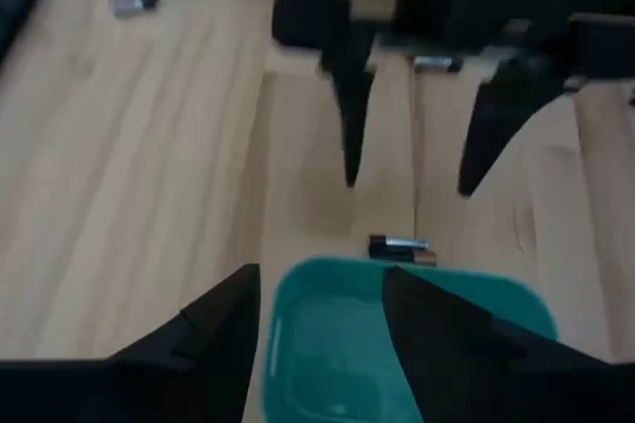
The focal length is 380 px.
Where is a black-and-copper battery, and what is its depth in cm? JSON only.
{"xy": [390, 248], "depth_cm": 28.0}
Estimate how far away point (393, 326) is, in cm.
9.7
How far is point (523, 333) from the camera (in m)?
0.066
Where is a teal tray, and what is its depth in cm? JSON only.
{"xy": [335, 381], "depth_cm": 24.5}
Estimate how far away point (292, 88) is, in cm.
34.1
